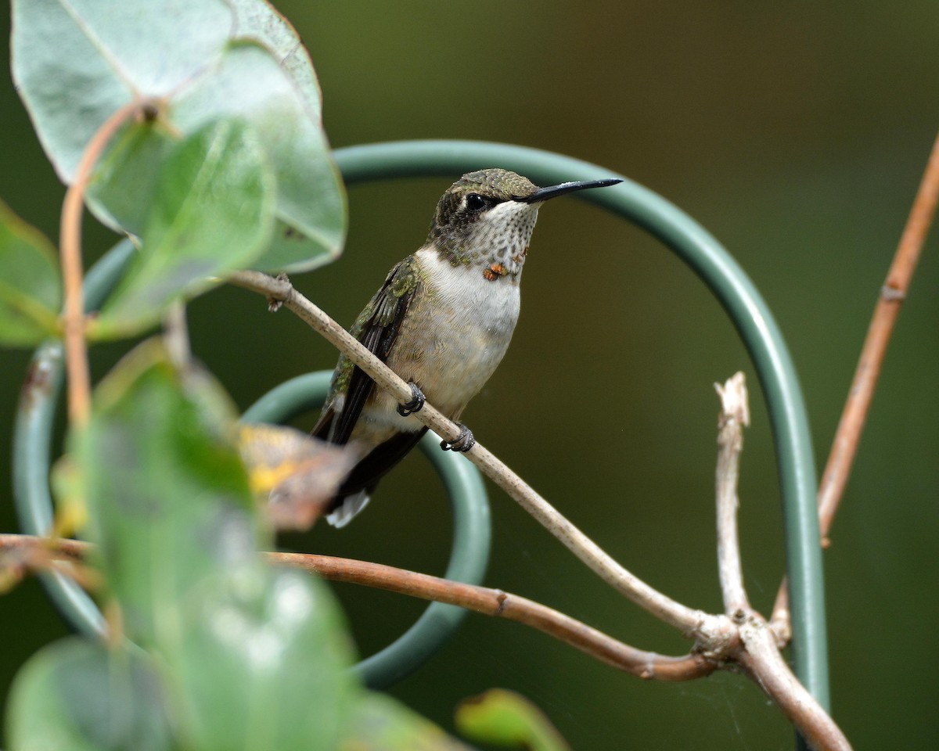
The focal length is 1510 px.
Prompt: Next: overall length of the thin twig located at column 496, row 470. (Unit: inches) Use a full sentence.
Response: In real life, the thin twig located at column 496, row 470 is about 4.5in long.

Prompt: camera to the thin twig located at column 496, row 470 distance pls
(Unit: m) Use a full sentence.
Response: Relative to the camera, the thin twig located at column 496, row 470 sits at a depth of 0.295m.

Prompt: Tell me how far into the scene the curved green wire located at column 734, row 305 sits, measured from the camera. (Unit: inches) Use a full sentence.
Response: The range from the camera to the curved green wire located at column 734, row 305 is 12.7in.

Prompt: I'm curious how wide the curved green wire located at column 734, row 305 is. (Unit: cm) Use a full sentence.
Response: The curved green wire located at column 734, row 305 has a width of 0.7cm.

